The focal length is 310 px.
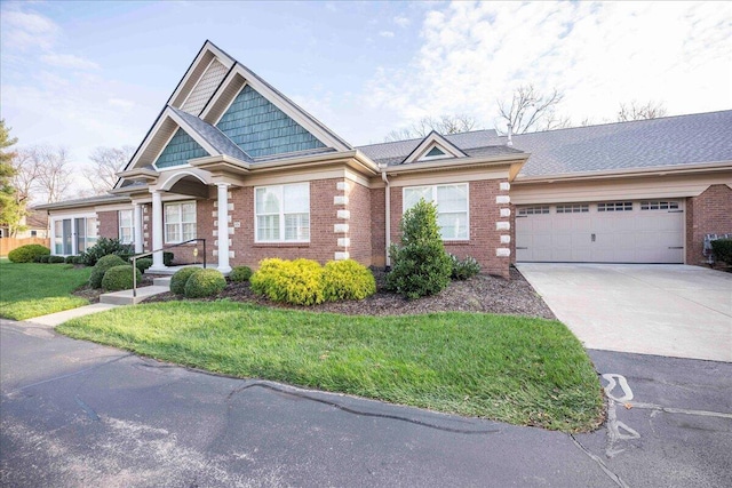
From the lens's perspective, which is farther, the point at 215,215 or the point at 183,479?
the point at 215,215

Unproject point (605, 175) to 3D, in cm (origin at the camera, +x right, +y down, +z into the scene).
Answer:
(890, -255, 1159)

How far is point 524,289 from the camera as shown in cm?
779

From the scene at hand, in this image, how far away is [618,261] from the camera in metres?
12.5

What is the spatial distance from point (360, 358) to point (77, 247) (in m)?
22.3

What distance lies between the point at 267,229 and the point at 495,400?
8.62 metres

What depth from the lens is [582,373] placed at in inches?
133

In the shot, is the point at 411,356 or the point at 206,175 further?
the point at 206,175

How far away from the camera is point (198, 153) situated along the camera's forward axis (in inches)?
404

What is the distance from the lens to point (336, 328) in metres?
5.19

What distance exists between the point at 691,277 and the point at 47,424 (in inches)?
557

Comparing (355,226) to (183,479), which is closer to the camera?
(183,479)

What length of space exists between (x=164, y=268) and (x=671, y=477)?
491 inches

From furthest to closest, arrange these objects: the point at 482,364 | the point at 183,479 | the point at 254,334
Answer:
the point at 254,334 → the point at 482,364 → the point at 183,479

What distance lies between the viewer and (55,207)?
18.6 m

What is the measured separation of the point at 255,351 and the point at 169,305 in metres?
3.97

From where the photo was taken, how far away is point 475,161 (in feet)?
30.4

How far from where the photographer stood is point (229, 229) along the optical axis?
10.5 m

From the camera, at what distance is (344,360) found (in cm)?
387

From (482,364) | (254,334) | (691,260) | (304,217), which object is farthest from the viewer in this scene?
(691,260)

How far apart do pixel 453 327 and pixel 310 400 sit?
266 cm

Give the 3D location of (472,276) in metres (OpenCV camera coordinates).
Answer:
(3.01, 0.90, 8.78)

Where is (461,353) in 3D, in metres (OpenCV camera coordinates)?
(1.21, 1.39, 3.95)
